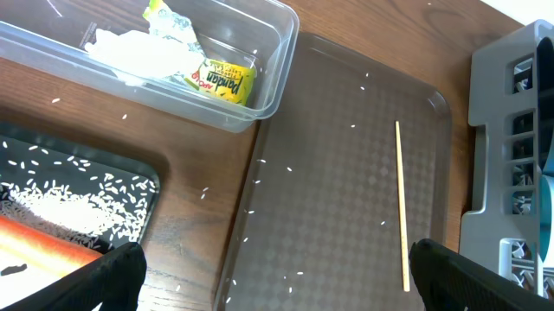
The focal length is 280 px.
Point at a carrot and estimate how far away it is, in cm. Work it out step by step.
Location: (58, 256)
Edges: (39, 267), (51, 235)
Size in the image = √((51 - 39)² + (267 - 235)²) = 34 px
Real size ≈ 2.9 cm
Distance = focal length × real size / size in the image = 280 × 2.9 / 34 = 23.9 cm
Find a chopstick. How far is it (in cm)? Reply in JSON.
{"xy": [396, 123], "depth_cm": 42.9}
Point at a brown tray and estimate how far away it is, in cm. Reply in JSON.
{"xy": [316, 207], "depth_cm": 36.1}
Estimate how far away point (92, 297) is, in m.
0.069
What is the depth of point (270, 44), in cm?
34.0
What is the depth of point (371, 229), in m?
0.380
